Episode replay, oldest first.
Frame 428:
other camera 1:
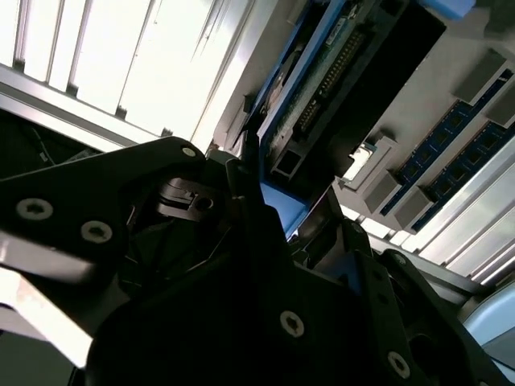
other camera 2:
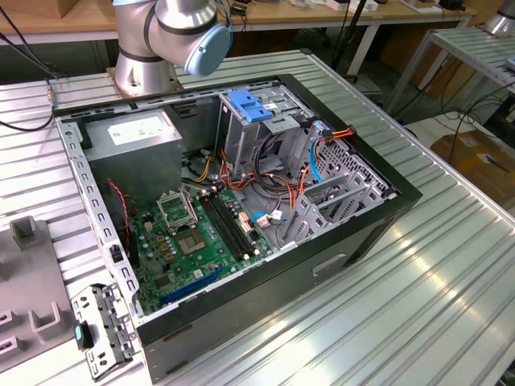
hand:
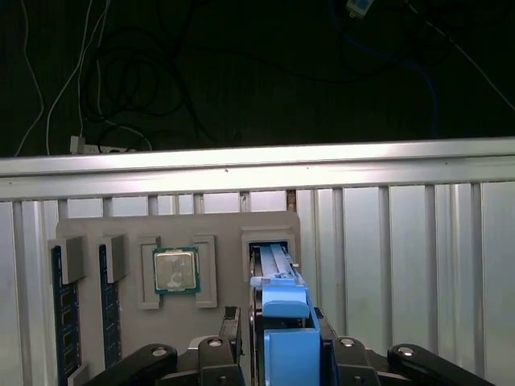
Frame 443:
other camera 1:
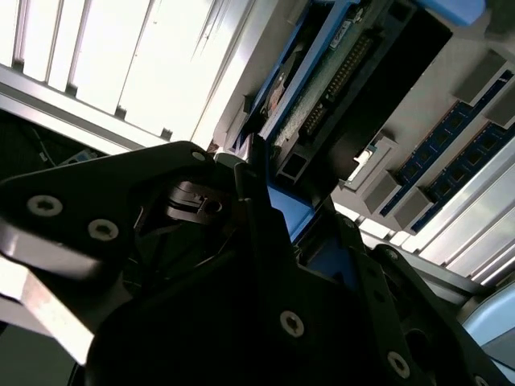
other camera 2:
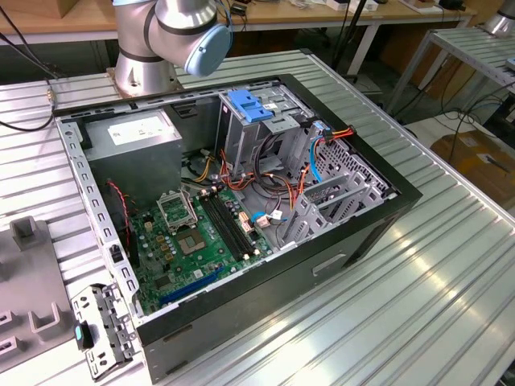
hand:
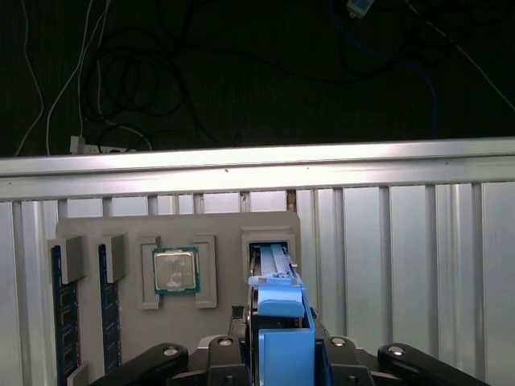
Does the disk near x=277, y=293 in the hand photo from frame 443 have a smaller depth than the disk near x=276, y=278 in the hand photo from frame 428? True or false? True.
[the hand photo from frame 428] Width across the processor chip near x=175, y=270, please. 3.6 cm.
